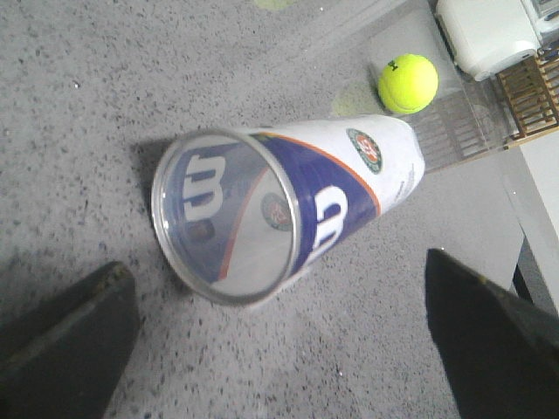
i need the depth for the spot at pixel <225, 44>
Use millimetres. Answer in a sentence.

The depth of the spot at pixel <225, 44> is 290 mm.

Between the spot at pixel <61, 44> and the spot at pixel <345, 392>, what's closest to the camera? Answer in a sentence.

Between the spot at pixel <345, 392> and the spot at pixel <61, 44>, the nearer to the camera turns out to be the spot at pixel <61, 44>.

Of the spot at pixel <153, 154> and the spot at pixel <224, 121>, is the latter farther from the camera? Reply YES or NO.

YES

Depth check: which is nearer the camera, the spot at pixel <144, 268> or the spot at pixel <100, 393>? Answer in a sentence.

Of the spot at pixel <144, 268> and the spot at pixel <100, 393>, the lower depth value goes to the spot at pixel <100, 393>.

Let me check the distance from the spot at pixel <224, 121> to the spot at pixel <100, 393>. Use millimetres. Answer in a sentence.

The vector from the spot at pixel <224, 121> to the spot at pixel <100, 393> has a length of 193 mm.

